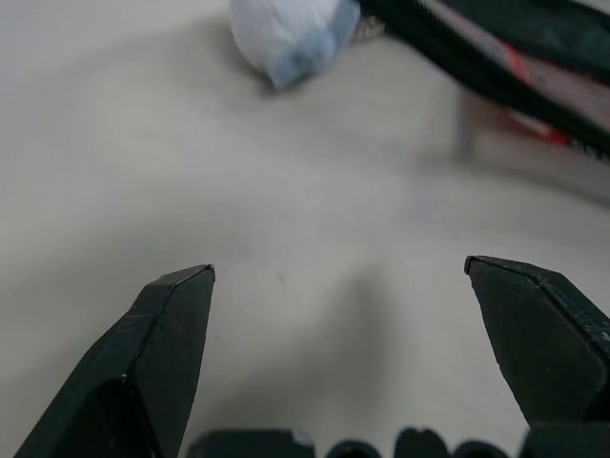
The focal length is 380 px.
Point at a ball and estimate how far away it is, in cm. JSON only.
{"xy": [285, 33], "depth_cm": 17.1}
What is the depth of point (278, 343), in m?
0.123
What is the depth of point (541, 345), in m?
0.072
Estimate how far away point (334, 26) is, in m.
0.178
